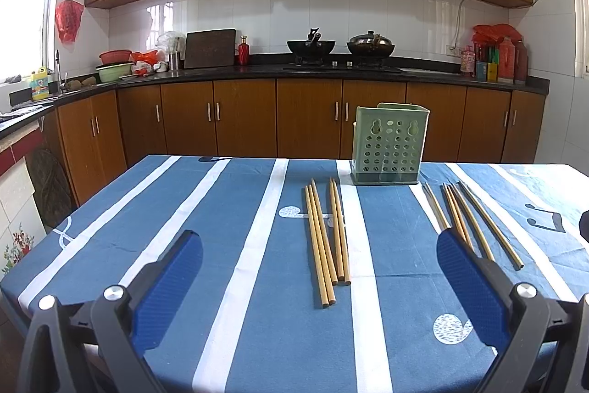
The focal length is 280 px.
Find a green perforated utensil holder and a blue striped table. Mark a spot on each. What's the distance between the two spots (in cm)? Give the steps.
Green perforated utensil holder: at (386, 145), depth ≈ 48.7 cm
Blue striped table: at (185, 222), depth ≈ 36.5 cm
Difference in the image plane ≈ 33.1 cm
Depth difference = 48.7 - 36.5 = 12.2 cm
Total distance = √(difference in the image plane² + depth difference²) = √(33.1² + 12.2²) = 35.3 cm
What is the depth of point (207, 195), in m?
0.446
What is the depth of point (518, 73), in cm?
169.4
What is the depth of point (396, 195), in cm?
47.1
